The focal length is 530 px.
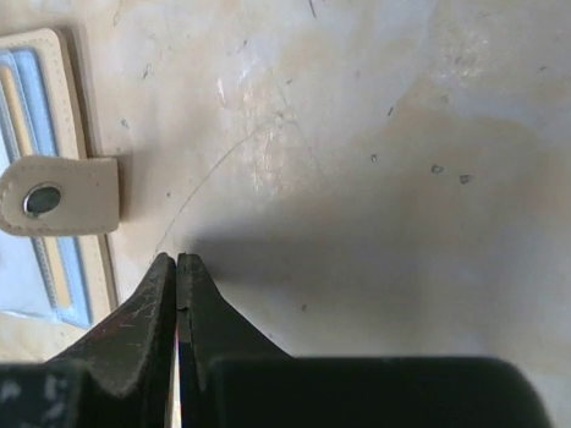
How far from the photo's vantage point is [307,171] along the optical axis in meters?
0.125

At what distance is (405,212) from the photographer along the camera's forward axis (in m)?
0.118

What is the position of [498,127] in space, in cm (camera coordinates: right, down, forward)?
(3.9, -1.6, 10.5)

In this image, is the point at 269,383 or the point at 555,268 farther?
the point at 555,268

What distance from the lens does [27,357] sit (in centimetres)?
21.2

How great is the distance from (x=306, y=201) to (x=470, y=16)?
0.168 feet

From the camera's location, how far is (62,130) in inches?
5.89

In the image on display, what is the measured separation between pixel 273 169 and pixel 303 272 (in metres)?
0.026

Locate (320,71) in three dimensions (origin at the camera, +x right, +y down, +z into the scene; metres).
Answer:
(0.007, -0.031, 0.117)

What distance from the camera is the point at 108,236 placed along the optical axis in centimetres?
16.5

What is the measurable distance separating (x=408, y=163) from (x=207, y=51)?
5.5 cm

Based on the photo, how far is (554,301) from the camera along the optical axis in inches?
4.31

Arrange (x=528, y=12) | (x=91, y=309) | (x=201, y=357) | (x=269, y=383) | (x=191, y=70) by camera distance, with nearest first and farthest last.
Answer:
(x=269, y=383), (x=201, y=357), (x=528, y=12), (x=191, y=70), (x=91, y=309)

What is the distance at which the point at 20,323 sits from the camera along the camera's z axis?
0.680 ft

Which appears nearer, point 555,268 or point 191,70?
point 555,268

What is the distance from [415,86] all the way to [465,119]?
0.011 metres

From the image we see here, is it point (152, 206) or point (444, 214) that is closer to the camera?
point (444, 214)

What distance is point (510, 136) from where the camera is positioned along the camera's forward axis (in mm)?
104

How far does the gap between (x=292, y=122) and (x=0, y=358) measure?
187 mm

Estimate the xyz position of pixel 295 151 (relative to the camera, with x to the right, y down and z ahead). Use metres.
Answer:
(0.002, -0.015, 0.125)

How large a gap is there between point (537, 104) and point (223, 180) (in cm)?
7.1

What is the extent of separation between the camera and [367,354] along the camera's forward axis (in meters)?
0.132

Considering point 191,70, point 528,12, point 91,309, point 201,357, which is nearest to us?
point 201,357
